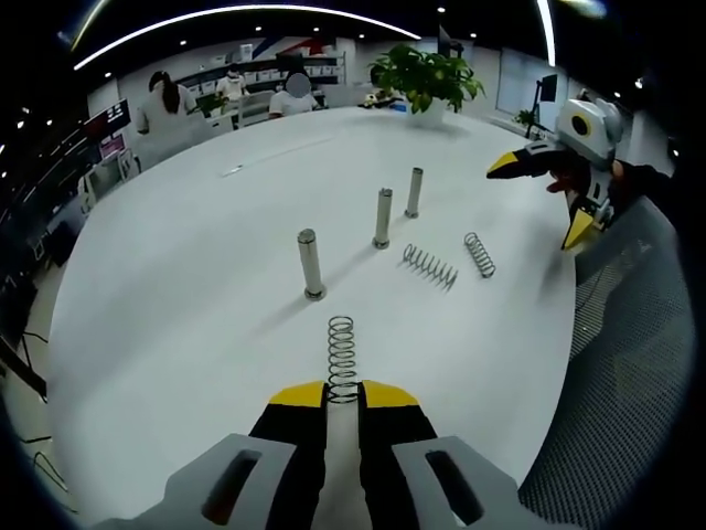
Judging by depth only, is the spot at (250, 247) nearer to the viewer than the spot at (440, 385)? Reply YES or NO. NO
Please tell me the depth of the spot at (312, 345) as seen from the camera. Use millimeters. ~154 millimeters
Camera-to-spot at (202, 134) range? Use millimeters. ~967 millimeters
